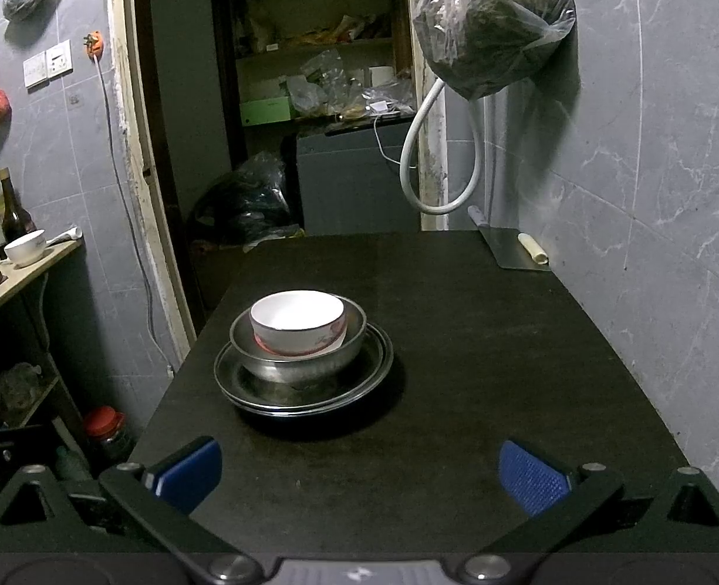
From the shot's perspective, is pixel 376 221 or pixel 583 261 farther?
pixel 376 221

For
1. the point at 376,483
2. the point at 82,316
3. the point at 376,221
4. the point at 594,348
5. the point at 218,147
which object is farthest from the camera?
the point at 218,147

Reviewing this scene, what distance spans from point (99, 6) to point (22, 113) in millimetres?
369

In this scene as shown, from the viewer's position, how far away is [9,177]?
915 millimetres

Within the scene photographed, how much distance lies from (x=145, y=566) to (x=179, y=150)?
213.7cm

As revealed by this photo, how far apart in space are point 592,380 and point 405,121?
113.5 cm

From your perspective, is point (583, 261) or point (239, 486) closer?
point (239, 486)

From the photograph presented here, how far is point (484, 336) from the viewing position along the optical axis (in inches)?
18.24

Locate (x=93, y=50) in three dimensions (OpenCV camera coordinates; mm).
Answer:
(-665, -630, 825)

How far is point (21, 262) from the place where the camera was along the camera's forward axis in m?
0.879

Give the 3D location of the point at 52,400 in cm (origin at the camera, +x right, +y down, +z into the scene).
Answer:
(-98.8, 31.8, 111.3)

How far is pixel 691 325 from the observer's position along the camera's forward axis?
287 millimetres

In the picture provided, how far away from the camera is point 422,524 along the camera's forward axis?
26.1 cm

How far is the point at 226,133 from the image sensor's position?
6.894ft

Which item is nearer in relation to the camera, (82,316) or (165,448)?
(165,448)

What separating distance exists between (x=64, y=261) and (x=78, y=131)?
0.385m

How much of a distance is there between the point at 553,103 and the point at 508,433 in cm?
46.9

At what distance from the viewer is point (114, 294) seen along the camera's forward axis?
3.670ft

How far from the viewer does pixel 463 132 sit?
0.922 metres

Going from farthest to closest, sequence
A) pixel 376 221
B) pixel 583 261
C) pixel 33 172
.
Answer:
pixel 376 221, pixel 33 172, pixel 583 261

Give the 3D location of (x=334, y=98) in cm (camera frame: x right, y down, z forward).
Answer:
(-12.3, -97.2, 202.6)

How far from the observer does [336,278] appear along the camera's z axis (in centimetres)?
63.1

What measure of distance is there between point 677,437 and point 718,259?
161 mm
